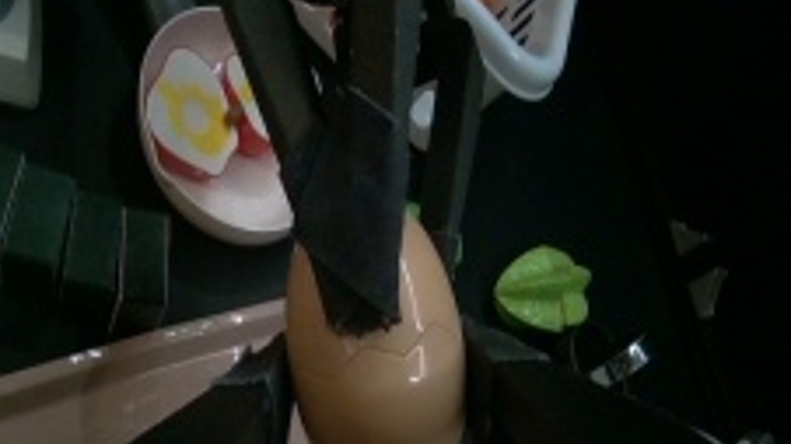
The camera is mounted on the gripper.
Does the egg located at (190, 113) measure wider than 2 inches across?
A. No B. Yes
A
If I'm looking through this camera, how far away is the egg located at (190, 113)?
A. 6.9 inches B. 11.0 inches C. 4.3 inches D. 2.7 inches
B
